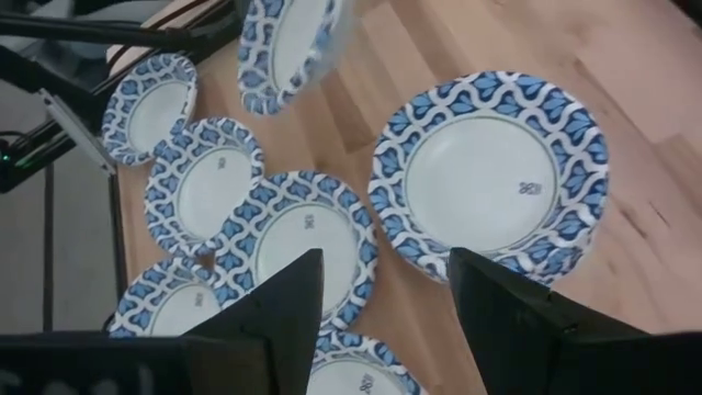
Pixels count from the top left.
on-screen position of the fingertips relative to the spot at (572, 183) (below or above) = below
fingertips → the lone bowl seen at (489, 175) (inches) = 10
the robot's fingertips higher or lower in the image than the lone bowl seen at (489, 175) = lower
